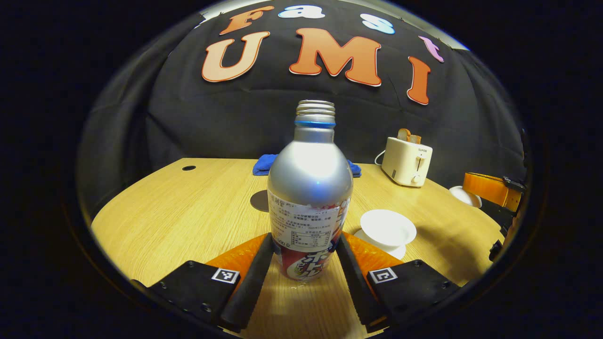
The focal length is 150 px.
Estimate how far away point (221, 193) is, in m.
0.29
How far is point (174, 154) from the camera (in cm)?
48.4
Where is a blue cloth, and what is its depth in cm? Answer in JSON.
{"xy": [262, 165], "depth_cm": 41.2}
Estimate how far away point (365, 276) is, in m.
0.06
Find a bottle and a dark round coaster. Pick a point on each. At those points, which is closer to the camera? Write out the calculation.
Bottle: at (311, 185), depth ≈ 8.1 cm
Dark round coaster: at (258, 200), depth ≈ 27.8 cm
Compare the depths: 8.1 < 27.8
Closer to the camera: bottle
